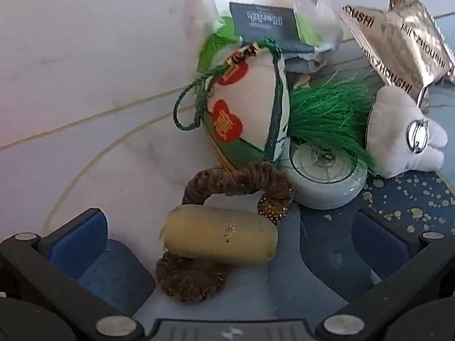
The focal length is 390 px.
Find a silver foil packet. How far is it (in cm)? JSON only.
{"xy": [406, 44], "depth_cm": 23.7}
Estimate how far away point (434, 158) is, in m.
0.209
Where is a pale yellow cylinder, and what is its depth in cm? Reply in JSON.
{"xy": [219, 236], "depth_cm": 16.8}
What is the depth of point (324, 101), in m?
0.229
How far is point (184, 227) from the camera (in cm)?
16.9
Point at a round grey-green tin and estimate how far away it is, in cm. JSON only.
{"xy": [323, 179], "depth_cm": 20.1}
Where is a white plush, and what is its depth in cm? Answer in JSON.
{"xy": [403, 134], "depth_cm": 20.1}
